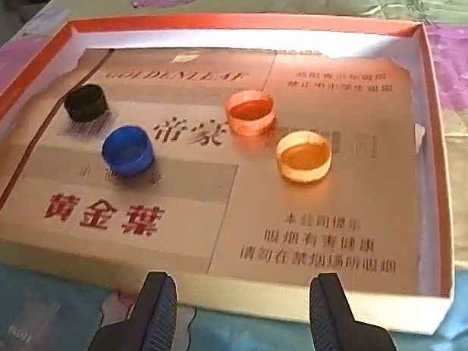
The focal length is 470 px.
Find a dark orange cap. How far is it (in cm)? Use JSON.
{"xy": [250, 112], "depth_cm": 29.4}
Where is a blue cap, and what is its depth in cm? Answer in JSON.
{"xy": [127, 148], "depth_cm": 27.3}
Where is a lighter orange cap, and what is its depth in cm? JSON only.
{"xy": [303, 157], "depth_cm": 26.1}
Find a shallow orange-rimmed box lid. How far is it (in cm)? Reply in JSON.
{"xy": [435, 177], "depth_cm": 23.1}
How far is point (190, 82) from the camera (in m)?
0.339
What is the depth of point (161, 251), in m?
0.239
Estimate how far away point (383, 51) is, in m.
0.336
